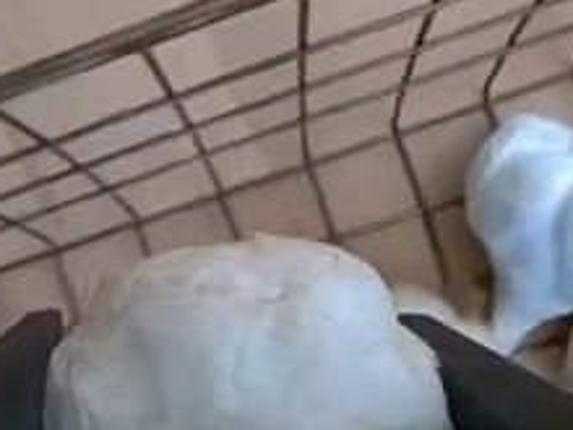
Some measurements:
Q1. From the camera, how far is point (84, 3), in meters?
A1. 0.253 meters

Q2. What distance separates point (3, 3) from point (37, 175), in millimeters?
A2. 54 millimeters

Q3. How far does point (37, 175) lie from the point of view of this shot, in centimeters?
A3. 25.6 centimeters

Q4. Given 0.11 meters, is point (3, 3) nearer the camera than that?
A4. no

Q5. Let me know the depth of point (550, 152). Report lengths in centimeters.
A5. 21.6 centimeters

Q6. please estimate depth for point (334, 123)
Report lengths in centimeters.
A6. 25.6 centimeters

